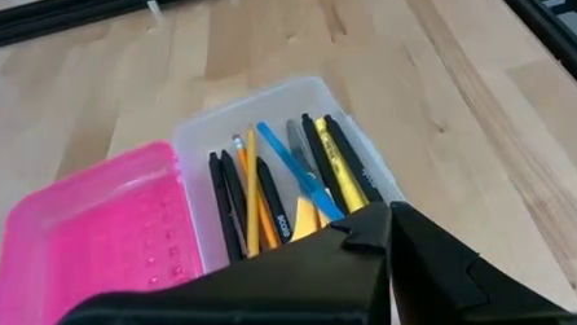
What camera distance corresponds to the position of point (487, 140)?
310 millimetres

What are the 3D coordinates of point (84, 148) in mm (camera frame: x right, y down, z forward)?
(-197, -14, 430)

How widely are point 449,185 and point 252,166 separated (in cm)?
15.0

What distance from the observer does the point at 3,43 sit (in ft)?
2.039

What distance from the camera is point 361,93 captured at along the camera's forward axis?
1.246 feet

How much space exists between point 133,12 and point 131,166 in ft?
1.082

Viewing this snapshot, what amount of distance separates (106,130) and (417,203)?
1.039ft

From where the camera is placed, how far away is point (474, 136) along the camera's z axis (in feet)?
1.033

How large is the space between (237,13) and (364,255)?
50.6cm

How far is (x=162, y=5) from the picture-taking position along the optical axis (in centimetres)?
59.0

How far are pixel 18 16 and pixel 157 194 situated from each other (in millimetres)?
464

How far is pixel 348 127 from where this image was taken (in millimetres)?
331

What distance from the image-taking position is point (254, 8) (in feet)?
1.734

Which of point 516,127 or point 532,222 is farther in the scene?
point 516,127

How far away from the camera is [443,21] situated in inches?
16.49

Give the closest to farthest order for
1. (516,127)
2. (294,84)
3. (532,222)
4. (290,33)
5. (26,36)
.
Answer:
(532,222) < (516,127) < (294,84) < (290,33) < (26,36)

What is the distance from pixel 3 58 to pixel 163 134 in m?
0.340

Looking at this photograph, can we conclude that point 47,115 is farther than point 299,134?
Yes

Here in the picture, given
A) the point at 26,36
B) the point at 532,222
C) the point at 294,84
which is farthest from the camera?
the point at 26,36

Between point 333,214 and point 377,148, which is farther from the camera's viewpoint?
point 377,148

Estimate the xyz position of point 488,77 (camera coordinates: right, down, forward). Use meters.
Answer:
(0.178, -0.076, 0.352)

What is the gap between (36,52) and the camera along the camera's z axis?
1.925ft

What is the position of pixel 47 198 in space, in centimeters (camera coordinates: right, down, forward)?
(-19.1, 2.9, 35.6)
